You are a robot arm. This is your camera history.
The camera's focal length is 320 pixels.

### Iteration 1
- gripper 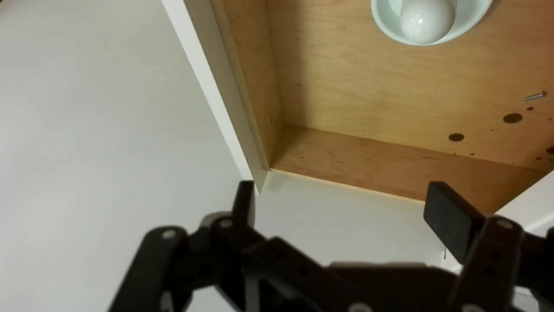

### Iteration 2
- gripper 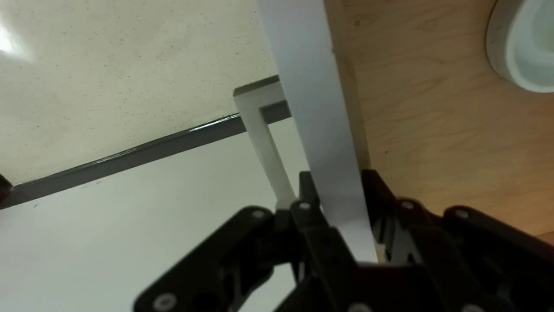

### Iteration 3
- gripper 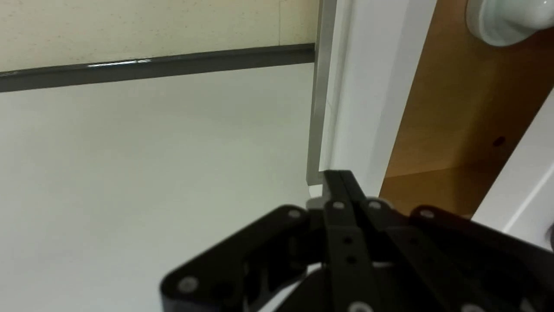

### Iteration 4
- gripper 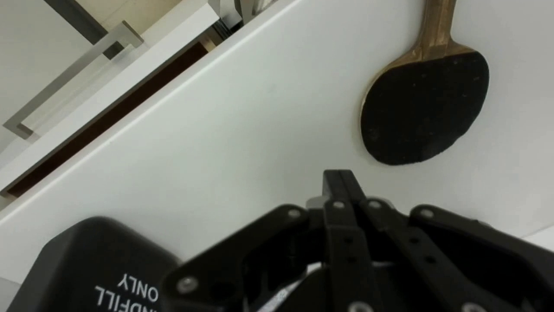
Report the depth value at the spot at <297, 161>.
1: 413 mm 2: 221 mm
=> 1
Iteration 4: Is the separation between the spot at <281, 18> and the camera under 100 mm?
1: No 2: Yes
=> 1
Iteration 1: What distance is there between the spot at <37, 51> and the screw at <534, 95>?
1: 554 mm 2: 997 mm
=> 2
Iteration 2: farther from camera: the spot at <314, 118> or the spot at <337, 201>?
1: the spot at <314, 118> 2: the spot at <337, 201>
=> 2
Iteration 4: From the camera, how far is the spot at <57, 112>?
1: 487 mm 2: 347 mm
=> 1
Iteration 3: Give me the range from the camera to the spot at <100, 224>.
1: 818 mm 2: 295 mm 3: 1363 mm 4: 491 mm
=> 4
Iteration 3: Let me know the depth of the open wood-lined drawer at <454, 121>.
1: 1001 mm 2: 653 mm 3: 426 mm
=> 3
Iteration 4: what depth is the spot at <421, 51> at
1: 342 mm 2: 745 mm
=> 1
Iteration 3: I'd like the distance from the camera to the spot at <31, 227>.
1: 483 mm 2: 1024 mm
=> 1
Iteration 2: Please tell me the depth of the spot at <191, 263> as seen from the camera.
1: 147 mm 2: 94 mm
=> 2
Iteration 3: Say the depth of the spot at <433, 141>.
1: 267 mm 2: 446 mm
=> 2
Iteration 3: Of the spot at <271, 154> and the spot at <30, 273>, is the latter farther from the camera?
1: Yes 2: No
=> 2
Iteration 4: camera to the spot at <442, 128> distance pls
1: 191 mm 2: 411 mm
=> 2
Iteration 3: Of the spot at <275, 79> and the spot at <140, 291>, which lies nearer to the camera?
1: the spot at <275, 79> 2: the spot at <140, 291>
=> 2
